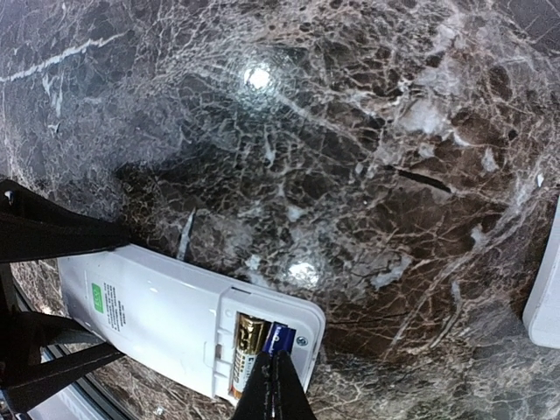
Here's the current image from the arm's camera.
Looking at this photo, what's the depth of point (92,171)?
5.5 inches

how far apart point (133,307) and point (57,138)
4.7 inches

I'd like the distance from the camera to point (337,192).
3.7 inches

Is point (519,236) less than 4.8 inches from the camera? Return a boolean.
true

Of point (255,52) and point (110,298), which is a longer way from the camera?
point (110,298)

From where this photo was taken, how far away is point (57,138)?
5.9 inches

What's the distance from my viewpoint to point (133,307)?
4.4 inches

